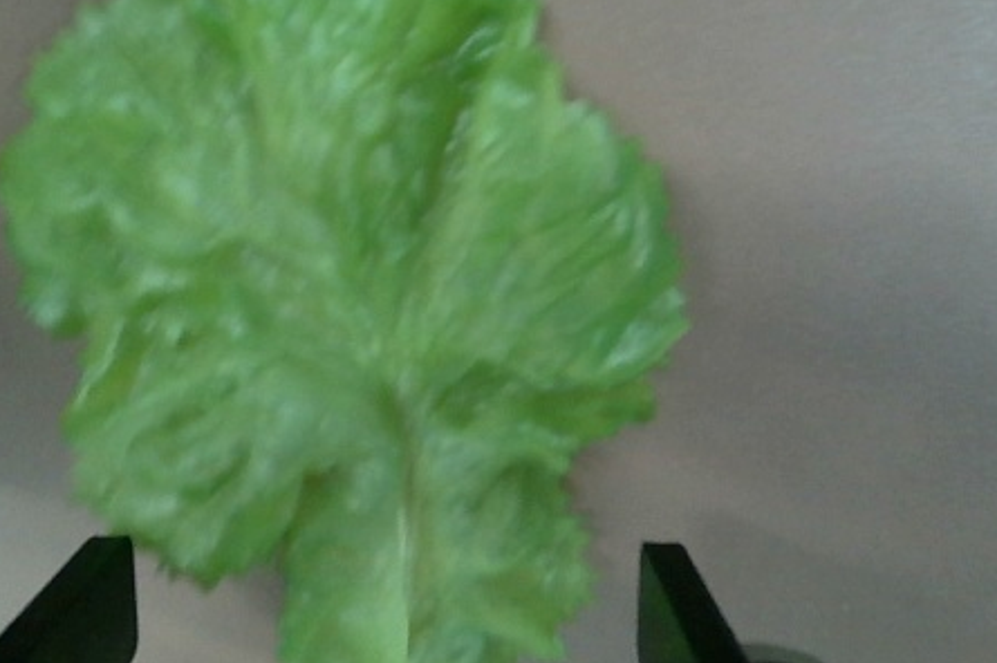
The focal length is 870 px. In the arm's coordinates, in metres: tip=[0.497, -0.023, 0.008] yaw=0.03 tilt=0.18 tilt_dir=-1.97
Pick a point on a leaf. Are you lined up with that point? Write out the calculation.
Leaf: pixel (346, 310)
Going straight down, the gripper lands at: (394, 561)
Offset right in the image ≈ -0.006 m
Offset up in the image ≈ 0.050 m
Image right, in the arm's axes = (cos(yaw), sin(yaw)) = (cos(0.03), sin(0.03)) = (1.000, 0.030)
Image up, in the arm's axes = (-sin(yaw), cos(yaw)) = (-0.030, 1.000)
Move = offset right * image right + offset up * image up = -0.006 * (1.000, 0.030) + 0.050 * (-0.030, 1.000) = (-0.007, 0.050) m
Goal = tip + move = (0.497, -0.023) + (-0.007, 0.050) = (0.490, 0.027) m
Length of the move = sqrt((-0.007)^2 + 0.050^2) = 0.050 m
Lined up (within 0.02 m)? 0.050 >= 0.02, so no
